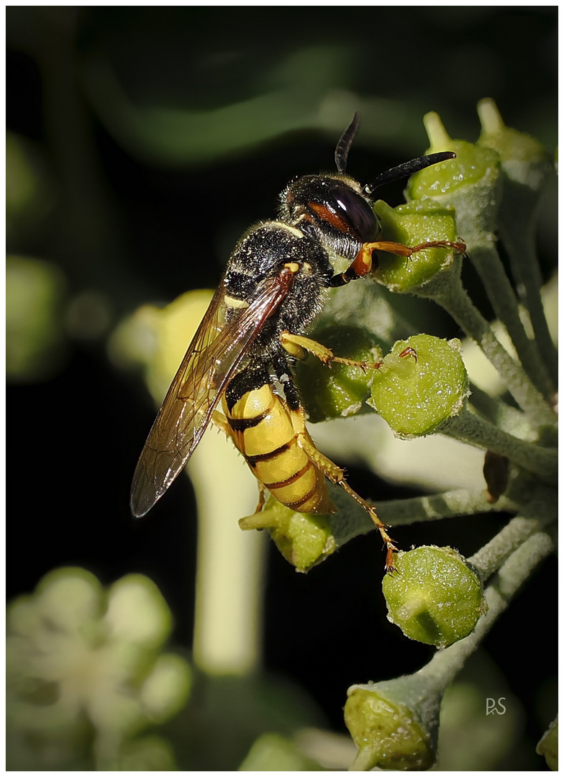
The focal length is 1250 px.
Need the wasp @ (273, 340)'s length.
1.8 centimeters
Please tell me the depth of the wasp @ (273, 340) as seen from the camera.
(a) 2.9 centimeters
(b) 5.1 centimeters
(b)
